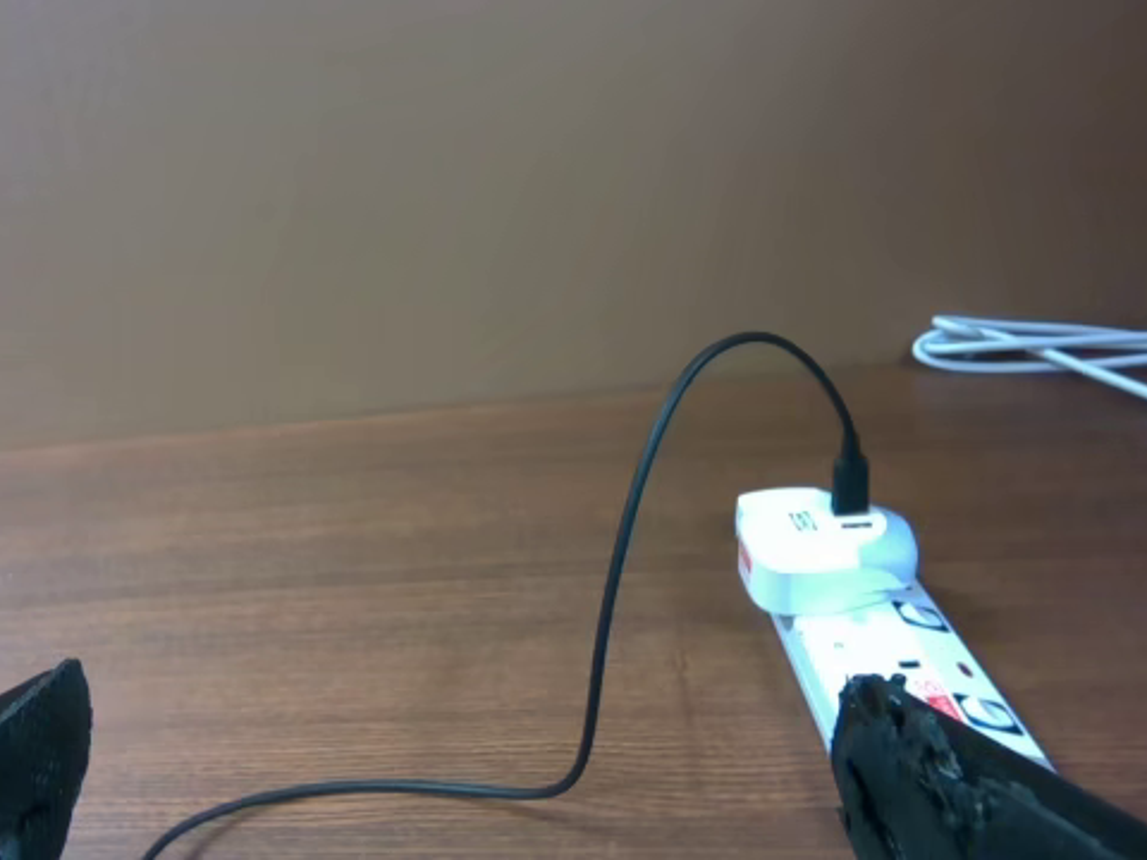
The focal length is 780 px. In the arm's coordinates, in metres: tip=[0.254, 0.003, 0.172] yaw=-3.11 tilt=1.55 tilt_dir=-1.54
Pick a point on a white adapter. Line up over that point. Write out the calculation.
White adapter: pixel (823, 562)
Where the gripper would land: below the picture
Offset right in the picture ≈ 0.135 m
Offset up in the picture ≈ 0.196 m
Picture right, in the arm's axes = (cos(yaw), sin(yaw)) = (cos(-3.11), sin(-3.11)) = (-1.000, -0.032)
Picture up, in the arm's axes = (-sin(yaw), cos(yaw)) = (0.032, -1.000)
Move = offset right × picture right + offset up × picture up = 0.135 × (-1.000, -0.032) + 0.196 × (0.032, -1.000) = (-0.129, -0.200) m
Goal = tip + move = (0.254, 0.003) + (-0.129, -0.200) = (0.125, -0.197) m
Length of the move = √((-0.129)² + (-0.200)²) = 0.238 m
Lined up before the move (within 0.02 m)? 0.238 ≥ 0.02, so no
